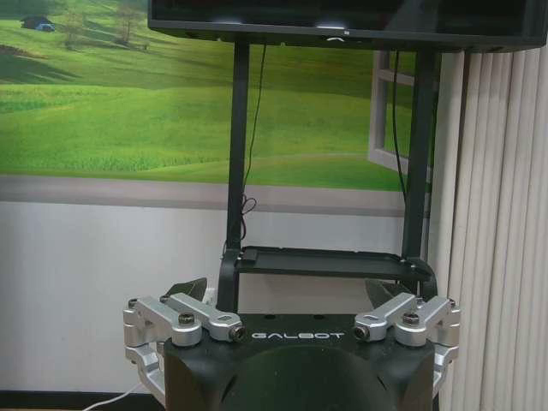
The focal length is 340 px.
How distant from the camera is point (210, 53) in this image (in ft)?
3.406

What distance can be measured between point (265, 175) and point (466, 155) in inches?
23.21

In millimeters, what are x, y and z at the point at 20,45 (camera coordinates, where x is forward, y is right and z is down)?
(1018, -760, -499)

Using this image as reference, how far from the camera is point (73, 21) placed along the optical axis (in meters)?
1.018

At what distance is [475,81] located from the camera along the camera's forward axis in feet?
3.076

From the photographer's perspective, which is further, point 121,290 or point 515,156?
point 121,290

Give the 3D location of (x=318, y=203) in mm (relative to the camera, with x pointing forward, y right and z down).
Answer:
(1088, 160, -17)

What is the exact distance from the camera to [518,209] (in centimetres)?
96.0

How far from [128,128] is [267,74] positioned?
0.467m

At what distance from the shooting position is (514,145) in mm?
951

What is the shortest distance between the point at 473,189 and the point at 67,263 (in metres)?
1.269

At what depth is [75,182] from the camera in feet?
3.467

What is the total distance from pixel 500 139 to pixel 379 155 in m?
0.333

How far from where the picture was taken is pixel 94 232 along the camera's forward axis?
1072mm

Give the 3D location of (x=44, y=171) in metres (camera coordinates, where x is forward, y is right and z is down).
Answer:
(1.050, -0.712, -0.117)

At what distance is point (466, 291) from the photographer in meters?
0.971

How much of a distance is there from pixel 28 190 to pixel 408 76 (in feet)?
4.144

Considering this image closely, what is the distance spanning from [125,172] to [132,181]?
1.35 inches

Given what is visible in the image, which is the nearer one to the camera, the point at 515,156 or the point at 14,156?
the point at 515,156

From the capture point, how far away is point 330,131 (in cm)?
107.0

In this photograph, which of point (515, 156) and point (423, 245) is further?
point (423, 245)
